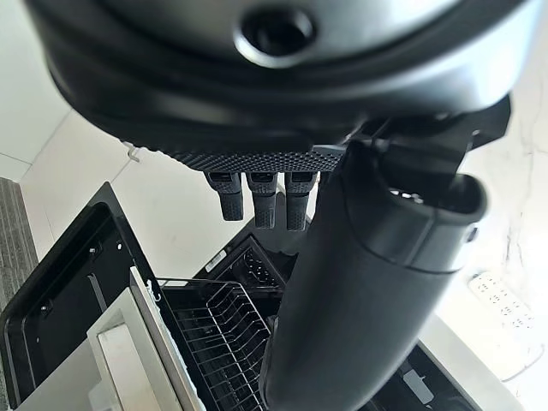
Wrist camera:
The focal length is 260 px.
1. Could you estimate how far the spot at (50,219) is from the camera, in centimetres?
roughly 78.7cm
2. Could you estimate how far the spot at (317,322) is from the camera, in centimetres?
roughly 7.1cm
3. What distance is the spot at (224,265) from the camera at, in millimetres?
roughly 532mm
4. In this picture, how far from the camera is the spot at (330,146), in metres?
roughly 0.084m
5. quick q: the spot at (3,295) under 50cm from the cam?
no
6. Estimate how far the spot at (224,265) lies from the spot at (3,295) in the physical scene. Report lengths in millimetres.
roughly 596mm
